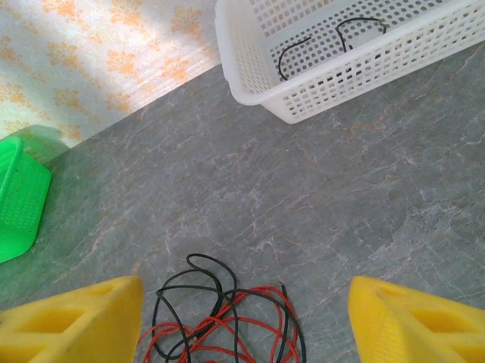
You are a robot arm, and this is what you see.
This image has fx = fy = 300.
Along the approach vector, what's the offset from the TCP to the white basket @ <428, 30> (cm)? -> The white basket @ <428, 30> is 25.3 cm ahead.
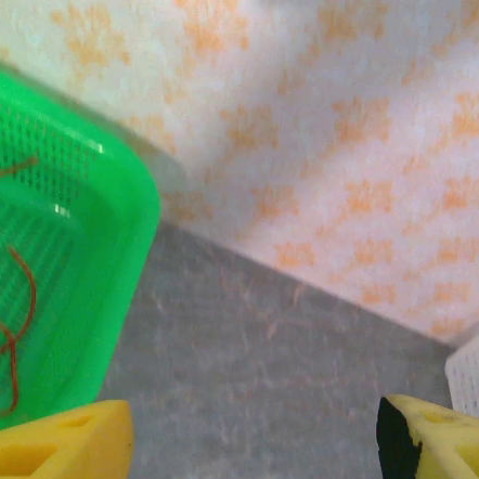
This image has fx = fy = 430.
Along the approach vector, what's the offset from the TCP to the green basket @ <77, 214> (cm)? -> The green basket @ <77, 214> is 31.3 cm ahead.
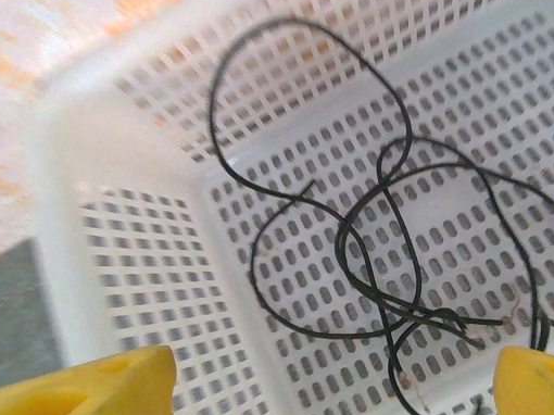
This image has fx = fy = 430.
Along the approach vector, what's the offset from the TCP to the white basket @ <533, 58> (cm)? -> The white basket @ <533, 58> is 21.8 cm ahead.
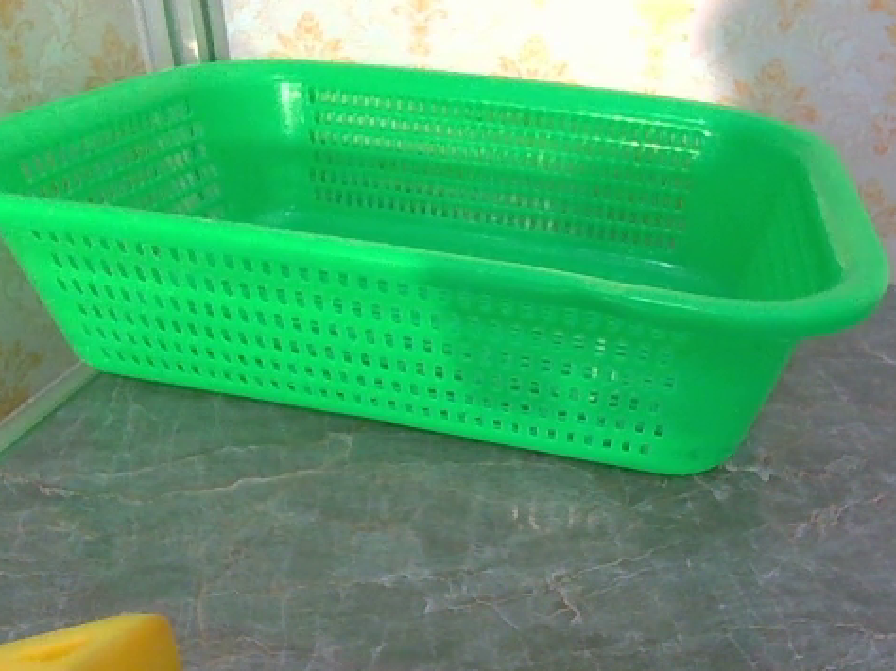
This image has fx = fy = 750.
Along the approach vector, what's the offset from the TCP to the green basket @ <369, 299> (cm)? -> The green basket @ <369, 299> is 16.9 cm ahead.
